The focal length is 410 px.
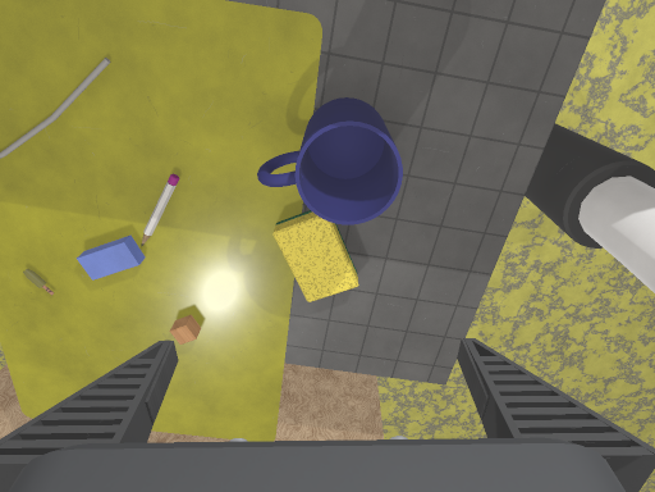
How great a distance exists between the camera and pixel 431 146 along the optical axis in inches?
15.31

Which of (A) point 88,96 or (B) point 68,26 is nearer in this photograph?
(B) point 68,26

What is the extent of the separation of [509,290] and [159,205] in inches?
52.37

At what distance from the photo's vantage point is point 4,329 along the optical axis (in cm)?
50.3

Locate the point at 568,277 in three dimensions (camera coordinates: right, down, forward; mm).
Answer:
(829, 108, 1423)

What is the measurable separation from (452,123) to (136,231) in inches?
13.18

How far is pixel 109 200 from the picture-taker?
1.379ft

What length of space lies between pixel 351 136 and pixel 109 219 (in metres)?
0.264

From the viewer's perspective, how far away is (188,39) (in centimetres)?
34.9

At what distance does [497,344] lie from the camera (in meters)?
1.568

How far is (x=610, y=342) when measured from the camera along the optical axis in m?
1.555

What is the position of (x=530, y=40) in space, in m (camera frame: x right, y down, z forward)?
(0.169, -0.171, 0.345)

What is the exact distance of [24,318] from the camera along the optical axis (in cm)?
49.4

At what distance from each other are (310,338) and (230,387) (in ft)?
0.442

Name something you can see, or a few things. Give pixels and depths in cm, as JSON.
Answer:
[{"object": "sponge", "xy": [316, 255], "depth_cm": 41.7}, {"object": "pencil", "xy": [160, 206], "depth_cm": 41.4}, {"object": "plug", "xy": [36, 279], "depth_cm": 45.9}, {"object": "mug", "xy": [342, 164], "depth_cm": 39.4}, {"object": "cube", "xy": [186, 329], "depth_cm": 46.9}, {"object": "block", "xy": [111, 258], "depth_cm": 43.3}]

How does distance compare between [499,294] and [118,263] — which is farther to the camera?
[499,294]

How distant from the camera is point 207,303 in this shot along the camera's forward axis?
1.570 ft

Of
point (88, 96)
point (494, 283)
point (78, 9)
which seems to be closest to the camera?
point (78, 9)
